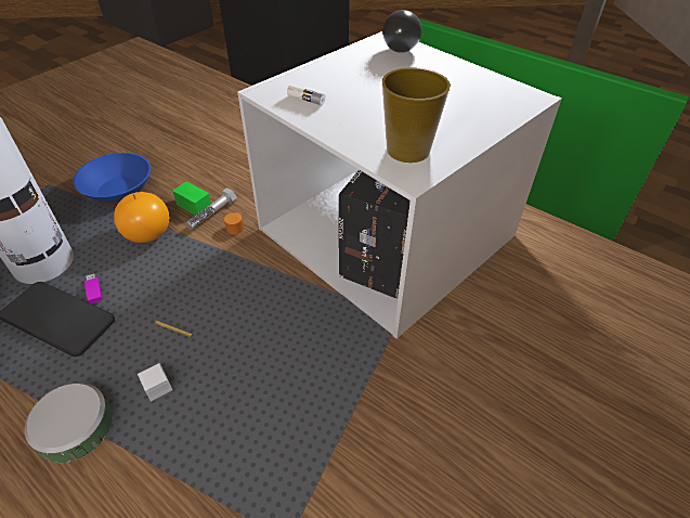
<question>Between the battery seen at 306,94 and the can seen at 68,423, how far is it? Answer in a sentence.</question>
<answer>The direct distance between the can seen at 68,423 and the battery seen at 306,94 works out to 47.2 centimetres.</answer>
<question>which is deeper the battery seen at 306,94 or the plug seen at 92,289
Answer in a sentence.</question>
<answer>Between the battery seen at 306,94 and the plug seen at 92,289, the greater distance from the camera belongs to the plug.</answer>
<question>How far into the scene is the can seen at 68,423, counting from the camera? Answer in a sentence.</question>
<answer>The picture puts the can seen at 68,423 at a depth of 56.2 centimetres.</answer>
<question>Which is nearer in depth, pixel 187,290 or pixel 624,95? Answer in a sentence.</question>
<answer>Measured from the camera, the closer of pixel 187,290 and pixel 624,95 is pixel 187,290.</answer>
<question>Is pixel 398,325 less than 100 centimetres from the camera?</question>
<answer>yep</answer>
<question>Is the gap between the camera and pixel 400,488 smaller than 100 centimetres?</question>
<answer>yep</answer>
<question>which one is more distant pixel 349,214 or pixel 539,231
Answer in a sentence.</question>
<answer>Of pixel 349,214 and pixel 539,231, the more distant from the viewpoint is pixel 539,231.</answer>
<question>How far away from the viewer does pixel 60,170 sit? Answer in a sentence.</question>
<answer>The estimated depth of pixel 60,170 from the camera is 94.3 centimetres.</answer>
